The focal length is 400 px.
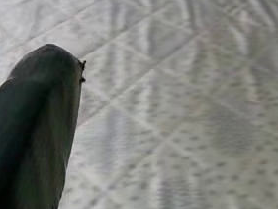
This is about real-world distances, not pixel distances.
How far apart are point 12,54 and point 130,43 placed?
185 mm

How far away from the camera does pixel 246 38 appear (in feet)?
2.130

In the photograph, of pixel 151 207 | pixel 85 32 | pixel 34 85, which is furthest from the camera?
pixel 85 32

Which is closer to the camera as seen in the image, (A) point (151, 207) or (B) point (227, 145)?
(A) point (151, 207)

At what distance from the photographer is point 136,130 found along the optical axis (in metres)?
0.535

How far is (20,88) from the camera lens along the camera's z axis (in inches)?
3.02

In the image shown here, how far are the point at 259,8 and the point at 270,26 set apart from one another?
5.1 cm

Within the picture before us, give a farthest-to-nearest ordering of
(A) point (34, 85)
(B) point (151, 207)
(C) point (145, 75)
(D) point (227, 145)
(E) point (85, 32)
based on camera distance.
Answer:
1. (E) point (85, 32)
2. (C) point (145, 75)
3. (D) point (227, 145)
4. (B) point (151, 207)
5. (A) point (34, 85)

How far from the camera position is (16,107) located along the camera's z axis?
0.072 metres

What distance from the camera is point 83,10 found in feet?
2.318

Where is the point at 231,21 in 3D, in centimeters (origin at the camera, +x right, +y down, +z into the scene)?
(15.9, -14.3, 67.9)

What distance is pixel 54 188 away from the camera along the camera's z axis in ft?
0.291

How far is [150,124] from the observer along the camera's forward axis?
540 millimetres

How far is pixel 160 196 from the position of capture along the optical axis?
474mm

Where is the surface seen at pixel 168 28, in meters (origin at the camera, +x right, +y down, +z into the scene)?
(0.050, -0.128, 0.669)

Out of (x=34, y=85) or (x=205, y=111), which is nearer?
(x=34, y=85)

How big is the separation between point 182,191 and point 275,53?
283 millimetres

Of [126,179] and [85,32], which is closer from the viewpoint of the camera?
[126,179]

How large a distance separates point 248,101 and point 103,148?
0.209 m

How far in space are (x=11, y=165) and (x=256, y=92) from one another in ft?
1.782

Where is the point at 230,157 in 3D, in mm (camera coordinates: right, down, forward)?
(112, 64, 503)

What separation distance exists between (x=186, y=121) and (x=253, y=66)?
15.1cm

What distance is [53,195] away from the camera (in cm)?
8.8
